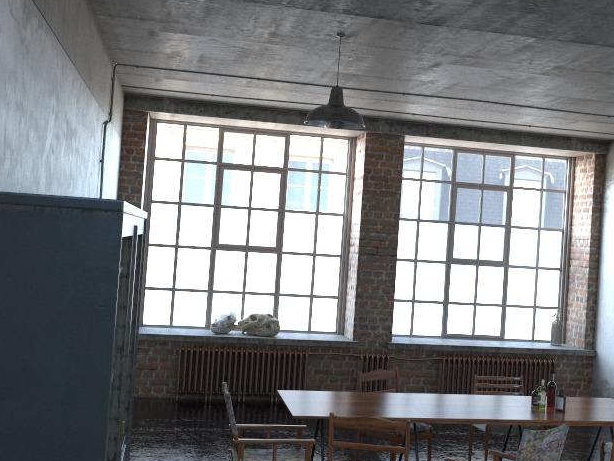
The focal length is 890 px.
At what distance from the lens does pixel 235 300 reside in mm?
12720

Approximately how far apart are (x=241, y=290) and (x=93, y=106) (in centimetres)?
531

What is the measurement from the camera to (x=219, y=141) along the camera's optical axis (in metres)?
12.7

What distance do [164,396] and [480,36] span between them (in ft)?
22.7

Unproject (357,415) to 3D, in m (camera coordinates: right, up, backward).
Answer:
(0.38, -1.39, -6.70)

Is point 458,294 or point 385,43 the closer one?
point 385,43

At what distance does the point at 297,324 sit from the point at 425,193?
270 cm

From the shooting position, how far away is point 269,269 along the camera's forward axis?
12.8 m

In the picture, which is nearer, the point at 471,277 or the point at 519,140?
the point at 519,140

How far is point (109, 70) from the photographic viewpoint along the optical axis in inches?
361

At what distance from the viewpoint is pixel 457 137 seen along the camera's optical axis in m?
12.3

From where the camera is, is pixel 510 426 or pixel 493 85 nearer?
pixel 510 426

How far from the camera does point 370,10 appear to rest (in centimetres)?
464

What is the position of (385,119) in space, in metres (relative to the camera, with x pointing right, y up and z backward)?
(1.08, 1.53, -12.13)

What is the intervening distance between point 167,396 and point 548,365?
17.2ft

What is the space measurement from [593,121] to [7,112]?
332 inches

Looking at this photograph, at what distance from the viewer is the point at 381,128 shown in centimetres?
1212

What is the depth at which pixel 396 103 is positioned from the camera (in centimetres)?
1069

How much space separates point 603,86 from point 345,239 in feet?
16.9

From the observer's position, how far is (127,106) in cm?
1165

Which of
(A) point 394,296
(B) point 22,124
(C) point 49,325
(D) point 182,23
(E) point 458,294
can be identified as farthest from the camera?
(E) point 458,294

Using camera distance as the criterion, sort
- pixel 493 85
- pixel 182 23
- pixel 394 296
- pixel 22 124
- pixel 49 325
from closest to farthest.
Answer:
pixel 49 325, pixel 22 124, pixel 182 23, pixel 493 85, pixel 394 296

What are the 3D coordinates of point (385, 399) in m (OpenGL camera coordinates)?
(0.66, -1.41, -7.43)
